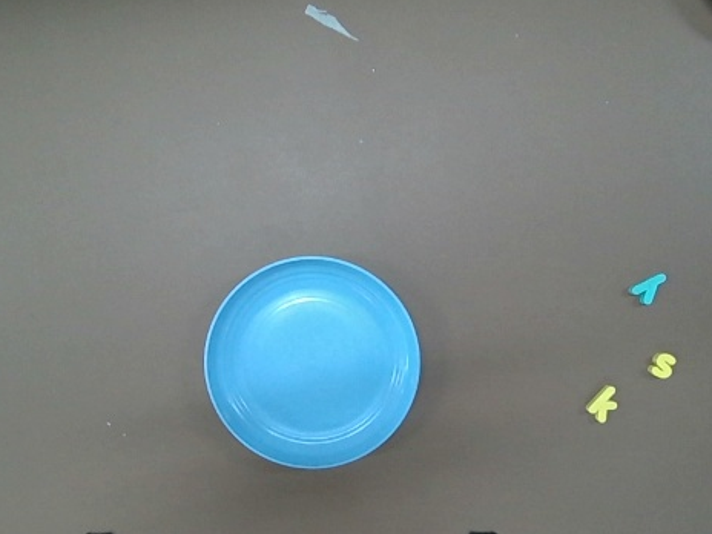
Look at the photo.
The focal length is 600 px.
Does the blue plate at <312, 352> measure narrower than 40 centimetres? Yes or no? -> Yes
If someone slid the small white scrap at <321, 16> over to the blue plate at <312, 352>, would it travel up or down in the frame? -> Down
